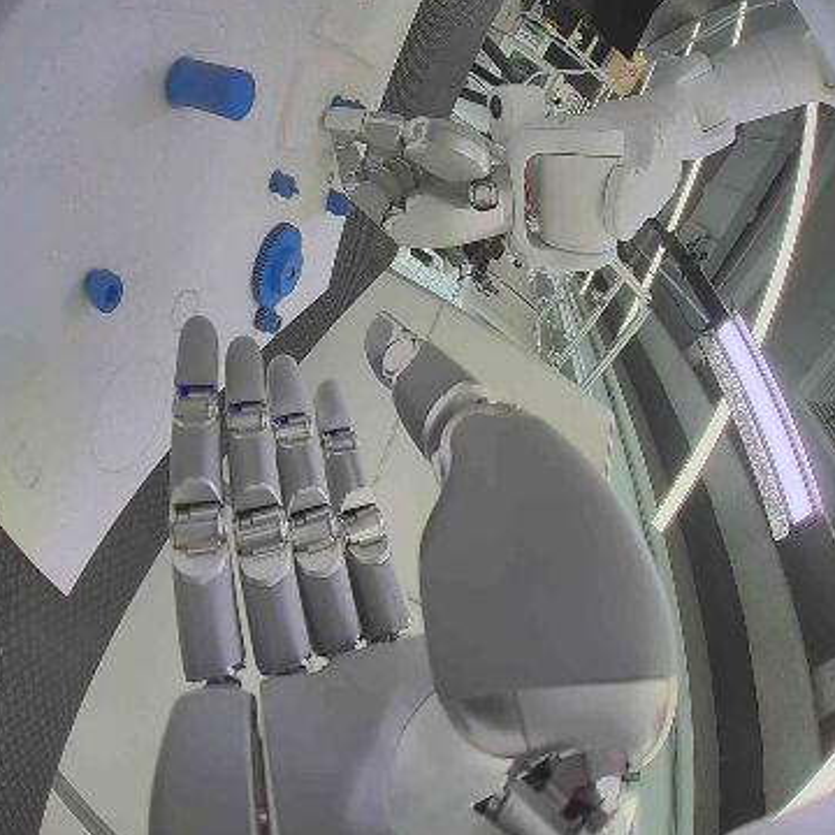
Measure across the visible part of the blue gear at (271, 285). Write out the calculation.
Physical size ≈ 7.8 cm
Edge pixels: (258, 327), (291, 225)
Size in pixels = √((291 − 258)² + (327 − 225)²) = 107 px
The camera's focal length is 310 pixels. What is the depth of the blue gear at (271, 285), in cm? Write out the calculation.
Depth = focal length × physical size / size in pixels = 310 × 7.8 / 107 = 22.6 cm
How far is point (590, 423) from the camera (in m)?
1.214
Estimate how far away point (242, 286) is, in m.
0.212
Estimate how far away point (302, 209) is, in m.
0.241
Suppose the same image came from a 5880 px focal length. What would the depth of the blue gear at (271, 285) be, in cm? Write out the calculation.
Depth = focal length × physical size / size in pixels = 5880 × 7.8 / 107 = 428.6 cm
